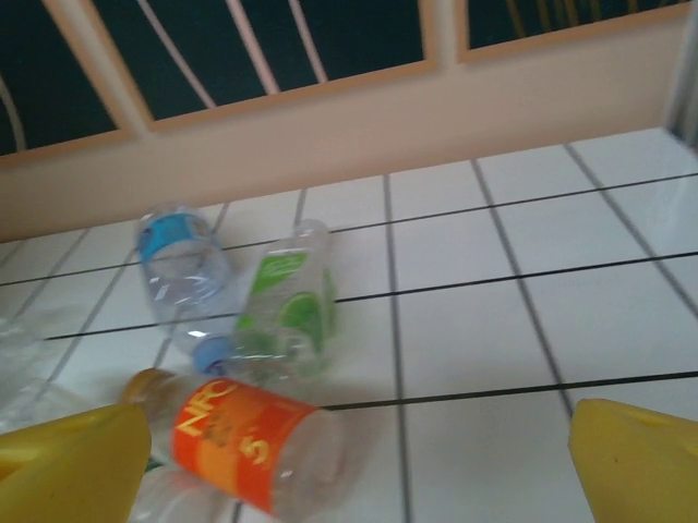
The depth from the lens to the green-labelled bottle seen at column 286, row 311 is 0.288 meters.
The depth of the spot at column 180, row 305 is 0.363 meters.
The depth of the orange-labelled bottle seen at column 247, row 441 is 0.215 meters.
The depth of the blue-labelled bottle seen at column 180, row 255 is 0.357 meters.
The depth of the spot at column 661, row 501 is 0.067 meters.
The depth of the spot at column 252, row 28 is 0.422 meters.
